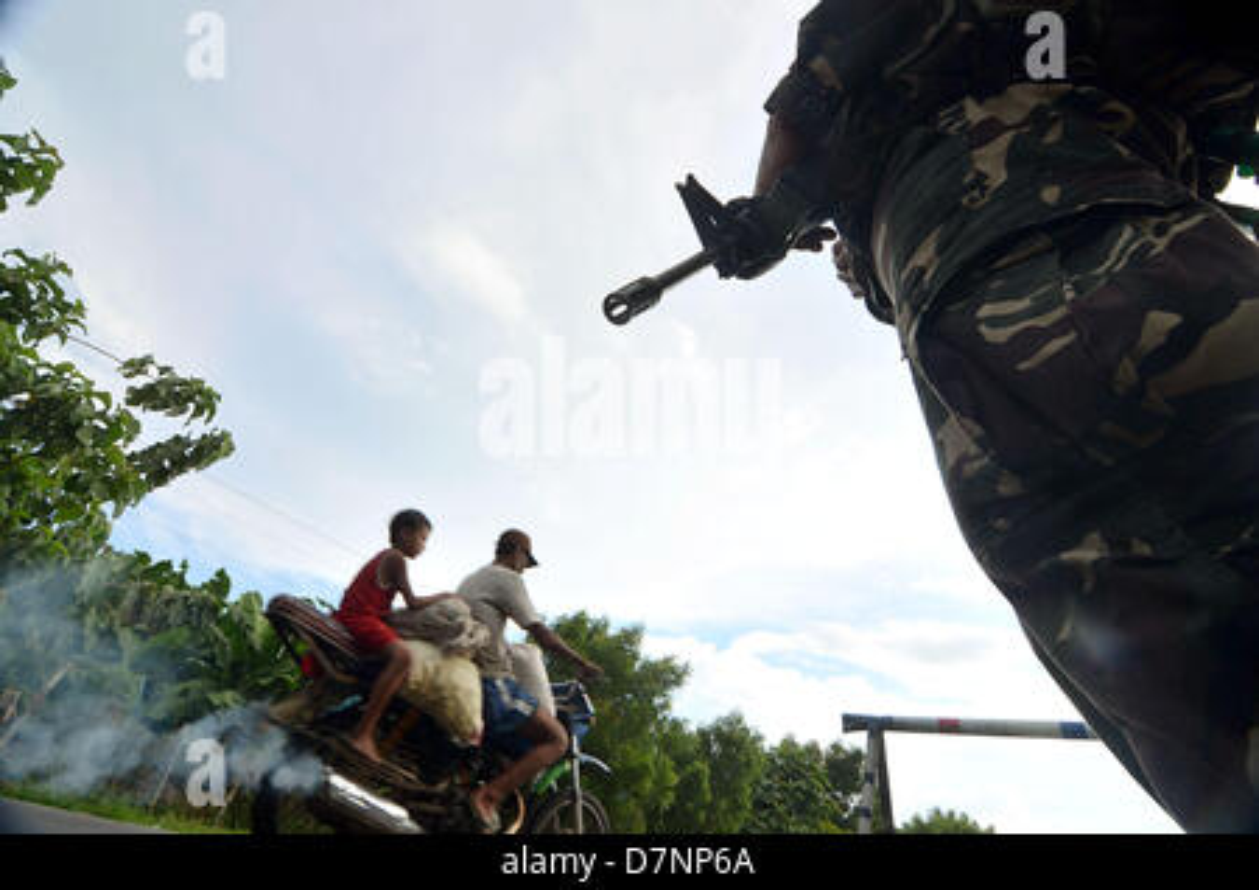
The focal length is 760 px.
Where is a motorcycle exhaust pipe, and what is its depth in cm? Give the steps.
Position in the image: (362, 807)
Endpoints: (320, 787), (423, 832)
Span in pixels = √((423 − 320)² + (832 − 787)²) = 112 px
True span ≈ 48.7 cm
Depth = focal length × true span / span in pixels = 760 × 48.7 / 112 = 330.5 cm
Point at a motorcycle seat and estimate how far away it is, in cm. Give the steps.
Position in the image: (320, 639)
Endpoints: (269, 603), (373, 675)
Span in pixels = √((373 − 269)² + (675 − 603)²) = 126 px
True span ≈ 57.6 cm
Depth = focal length × true span / span in pixels = 760 × 57.6 / 126 = 347.4 cm
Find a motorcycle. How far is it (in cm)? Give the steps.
Position in the image: (407, 754)
Endpoints: (267, 715), (605, 813)
Span in pixels = √((605 − 267)² + (813 − 715)²) = 352 px
True span ≈ 168.9 cm
Depth = focal length × true span / span in pixels = 760 × 168.9 / 352 = 364.7 cm
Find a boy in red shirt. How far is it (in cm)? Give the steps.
Position in the image: (373, 614)
Endpoints: (365, 754), (404, 510)
Span in pixels = √((404 − 365)² + (754 − 510)²) = 247 px
True span ≈ 124.4 cm
Depth = focal length × true span / span in pixels = 760 × 124.4 / 247 = 382.8 cm
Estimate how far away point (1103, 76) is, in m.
1.68
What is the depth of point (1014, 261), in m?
1.50
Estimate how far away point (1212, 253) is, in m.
1.39
